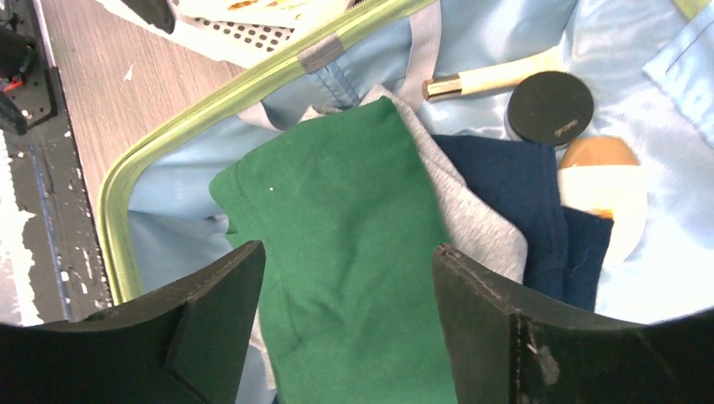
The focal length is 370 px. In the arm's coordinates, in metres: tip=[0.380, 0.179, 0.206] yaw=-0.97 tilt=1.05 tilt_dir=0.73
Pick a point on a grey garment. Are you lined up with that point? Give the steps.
Grey garment: at (484, 236)
Spot straight below the gripper: (381, 257)
Error right in the picture ~ 0.073 m
Error up in the picture ~ 0.014 m
Picture right, in the arm's axes = (cos(yaw), sin(yaw)) = (cos(-0.97), sin(-0.97)) = (0.565, -0.825)
Picture up, in the arm's axes = (-sin(yaw), cos(yaw)) = (0.825, 0.565)
Move = error right * picture right + error up * picture up = 0.073 * (0.565, -0.825) + 0.014 * (0.825, 0.565) = (0.053, -0.052) m
Target = tip + move = (0.380, 0.179) + (0.053, -0.052) = (0.433, 0.127) m
Distance to move = sqrt(0.053**2 + (-0.052)**2) = 0.074 m
Lined up (within 0.02 m)? 0.074 >= 0.02, so no
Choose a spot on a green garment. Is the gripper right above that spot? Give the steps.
Green garment: at (326, 194)
Spot straight below the gripper: (381, 257)
Error right in the picture ~ -0.036 m
Error up in the picture ~ 0.044 m
Picture right, in the arm's axes = (cos(yaw), sin(yaw)) = (cos(-0.97), sin(-0.97)) = (0.565, -0.825)
Picture up, in the arm's axes = (-sin(yaw), cos(yaw)) = (0.825, 0.565)
Move = error right * picture right + error up * picture up = -0.036 * (0.565, -0.825) + 0.044 * (0.825, 0.565) = (0.016, 0.055) m
Target = tip + move = (0.380, 0.179) + (0.016, 0.055) = (0.396, 0.234) m
Distance to move = sqrt(0.016**2 + 0.055**2) = 0.057 m
Lined up (within 0.02 m)? 0.057 >= 0.02, so no
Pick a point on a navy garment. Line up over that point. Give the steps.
Navy garment: at (507, 168)
Spot straight below the gripper: (381, 257)
Error right in the picture ~ 0.093 m
Error up in the picture ~ 0.065 m
Picture right, in the arm's axes = (cos(yaw), sin(yaw)) = (cos(-0.97), sin(-0.97)) = (0.565, -0.825)
Picture up, in the arm's axes = (-sin(yaw), cos(yaw)) = (0.825, 0.565)
Move = error right * picture right + error up * picture up = 0.093 * (0.565, -0.825) + 0.065 * (0.825, 0.565) = (0.106, -0.040) m
Target = tip + move = (0.380, 0.179) + (0.106, -0.040) = (0.486, 0.139) m
Distance to move = sqrt(0.106**2 + (-0.040)**2) = 0.113 m
Lined up already (within 0.02 m)? 0.113 >= 0.02, so no
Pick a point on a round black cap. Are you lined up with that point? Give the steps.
Round black cap: at (549, 114)
Spot straight below the gripper: (381, 257)
Error right in the picture ~ 0.131 m
Error up in the picture ~ 0.113 m
Picture right, in the arm's axes = (cos(yaw), sin(yaw)) = (cos(-0.97), sin(-0.97)) = (0.565, -0.825)
Picture up, in the arm's axes = (-sin(yaw), cos(yaw)) = (0.825, 0.565)
Move = error right * picture right + error up * picture up = 0.131 * (0.565, -0.825) + 0.113 * (0.825, 0.565) = (0.167, -0.044) m
Target = tip + move = (0.380, 0.179) + (0.167, -0.044) = (0.547, 0.135) m
Distance to move = sqrt(0.167**2 + (-0.044)**2) = 0.173 m
Lined up (within 0.02 m)? 0.173 >= 0.02, so no
